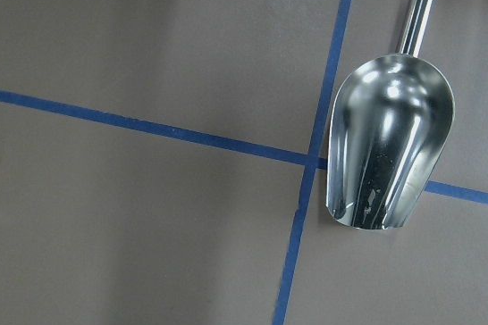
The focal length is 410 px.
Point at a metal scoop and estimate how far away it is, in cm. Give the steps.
Pixel: (392, 114)
Endpoints: (348, 76), (454, 111)
Span in the image = √((454 - 348)² + (111 - 76)²) = 112 px
Actual span ≈ 8.8 cm
Depth = focal length · actual span / span in the image = 410 · 8.8 / 112 = 32.2 cm
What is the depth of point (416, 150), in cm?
33.5
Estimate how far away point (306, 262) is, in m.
0.364
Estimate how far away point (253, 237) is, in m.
0.364
